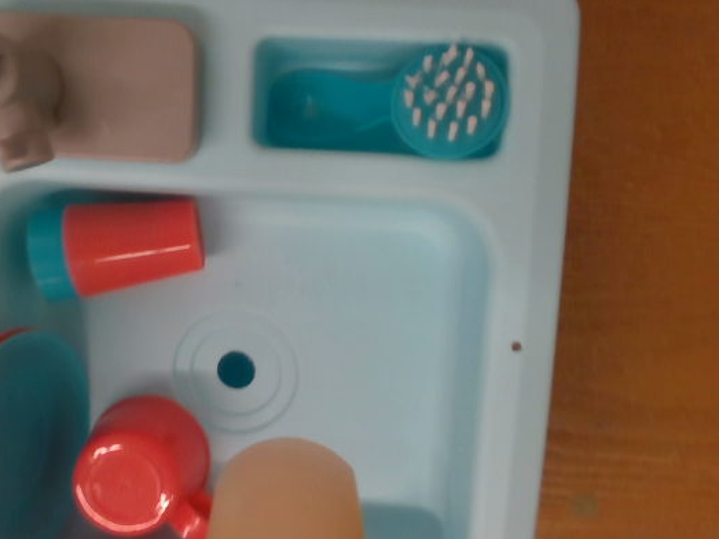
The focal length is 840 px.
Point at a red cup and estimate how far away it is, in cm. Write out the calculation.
Pixel: (143, 462)
Edge pixels: (137, 534), (153, 397)
Span in the image = sqrt((153 - 137)**2 + (534 - 397)**2) = 138 px
True span ~ 6.1 cm
Distance = focal length * true span / span in the image = 840 * 6.1 / 138 = 37.1 cm
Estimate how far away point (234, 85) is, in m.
0.308
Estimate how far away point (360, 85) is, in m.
0.329
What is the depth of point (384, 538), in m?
0.389
